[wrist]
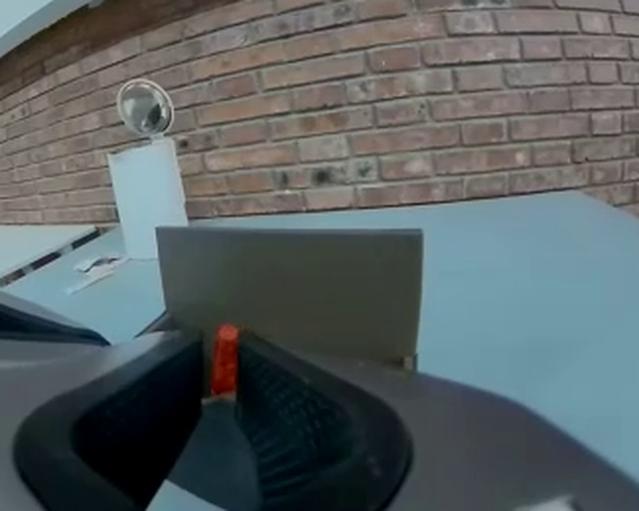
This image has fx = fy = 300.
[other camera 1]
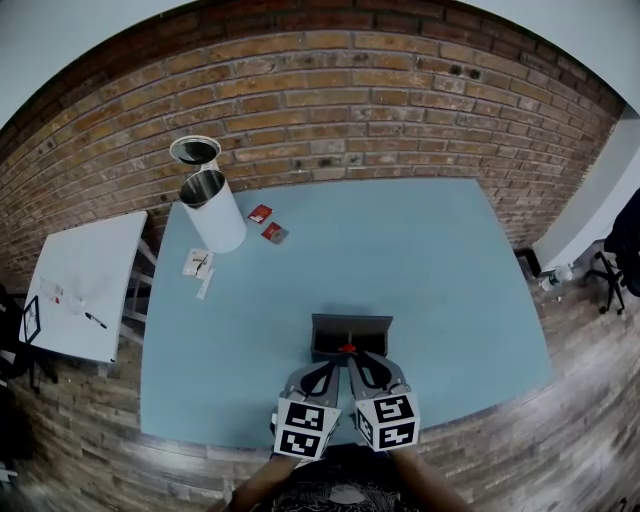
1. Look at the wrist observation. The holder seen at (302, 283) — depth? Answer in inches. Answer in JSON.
{"estimate_in": 6.2}
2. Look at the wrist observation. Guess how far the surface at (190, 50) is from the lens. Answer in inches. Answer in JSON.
{"estimate_in": 21.0}
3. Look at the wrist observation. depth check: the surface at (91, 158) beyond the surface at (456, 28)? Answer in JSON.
{"estimate": true}
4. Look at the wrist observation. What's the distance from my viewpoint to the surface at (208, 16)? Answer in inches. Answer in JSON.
{"estimate_in": 19.7}
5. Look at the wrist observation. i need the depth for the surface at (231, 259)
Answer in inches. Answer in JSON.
{"estimate_in": 6.4}
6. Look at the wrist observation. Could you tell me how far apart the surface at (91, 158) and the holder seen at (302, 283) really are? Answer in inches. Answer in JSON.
{"estimate_in": 33.4}
